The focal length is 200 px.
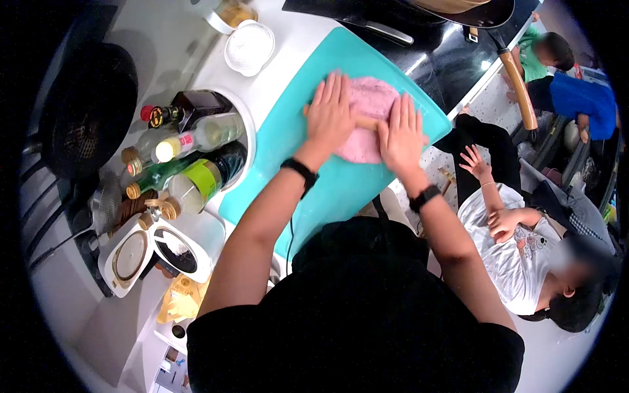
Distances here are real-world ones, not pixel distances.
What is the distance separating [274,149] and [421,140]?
33.0 cm

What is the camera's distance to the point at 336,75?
0.353 m

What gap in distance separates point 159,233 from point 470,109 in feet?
5.883

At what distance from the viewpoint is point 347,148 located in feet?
1.408

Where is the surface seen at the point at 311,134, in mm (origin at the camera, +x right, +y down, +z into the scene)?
(-28, -121, 382)

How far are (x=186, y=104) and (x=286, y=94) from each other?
0.215 m

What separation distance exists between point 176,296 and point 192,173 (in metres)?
0.486

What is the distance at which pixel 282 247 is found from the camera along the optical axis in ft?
1.960

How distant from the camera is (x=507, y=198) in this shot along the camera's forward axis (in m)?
0.600

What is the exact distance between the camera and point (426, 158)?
1253 mm

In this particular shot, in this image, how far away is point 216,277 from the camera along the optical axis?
23.4 cm

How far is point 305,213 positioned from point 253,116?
0.290 m

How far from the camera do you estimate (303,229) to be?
56.1cm

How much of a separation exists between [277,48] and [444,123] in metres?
0.407

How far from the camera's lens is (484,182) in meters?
0.604

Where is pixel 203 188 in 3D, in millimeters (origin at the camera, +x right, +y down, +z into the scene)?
(-200, -12, 286)

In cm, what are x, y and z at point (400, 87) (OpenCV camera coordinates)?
(15.4, -22.7, 35.5)

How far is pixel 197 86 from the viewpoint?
15.49 inches
